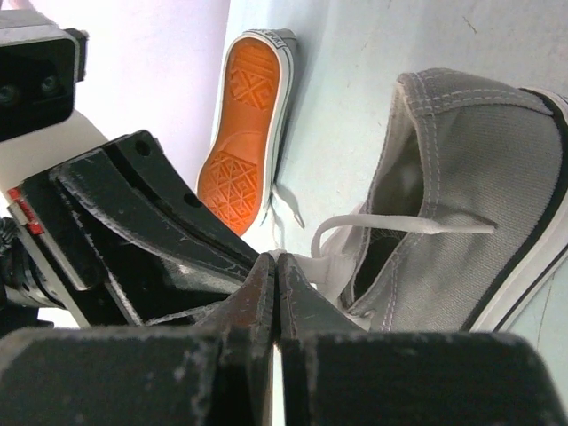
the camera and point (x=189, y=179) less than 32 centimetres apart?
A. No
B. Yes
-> A. No
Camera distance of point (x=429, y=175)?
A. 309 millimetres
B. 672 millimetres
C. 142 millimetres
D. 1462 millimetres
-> C. 142 millimetres
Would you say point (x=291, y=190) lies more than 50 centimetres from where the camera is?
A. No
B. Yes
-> A. No
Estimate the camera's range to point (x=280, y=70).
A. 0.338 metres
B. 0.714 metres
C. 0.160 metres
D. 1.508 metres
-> A. 0.338 metres
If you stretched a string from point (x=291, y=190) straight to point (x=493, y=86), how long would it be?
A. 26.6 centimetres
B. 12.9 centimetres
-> A. 26.6 centimetres
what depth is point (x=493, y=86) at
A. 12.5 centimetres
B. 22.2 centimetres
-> A. 12.5 centimetres
